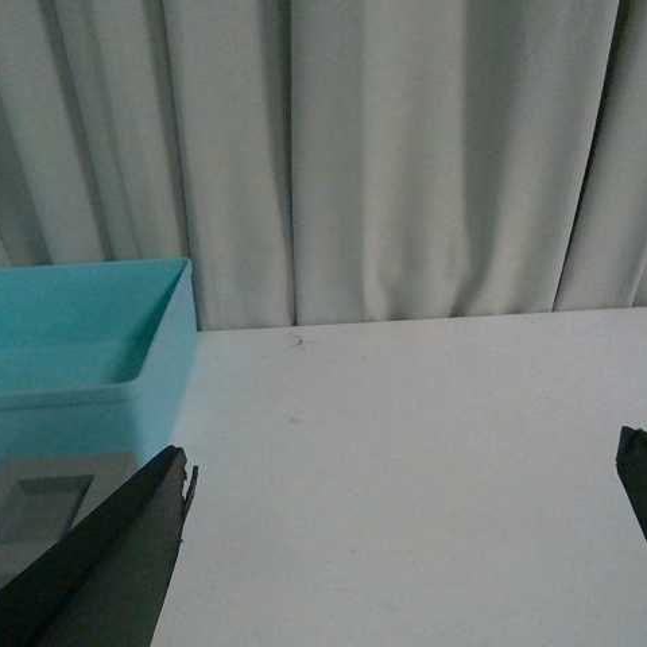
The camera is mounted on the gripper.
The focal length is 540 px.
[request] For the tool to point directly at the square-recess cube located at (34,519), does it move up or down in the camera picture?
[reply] Shift down.
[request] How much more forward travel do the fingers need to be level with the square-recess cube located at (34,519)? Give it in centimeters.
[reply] Something like 15.7 cm.
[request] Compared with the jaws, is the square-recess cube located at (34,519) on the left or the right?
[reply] That's left.
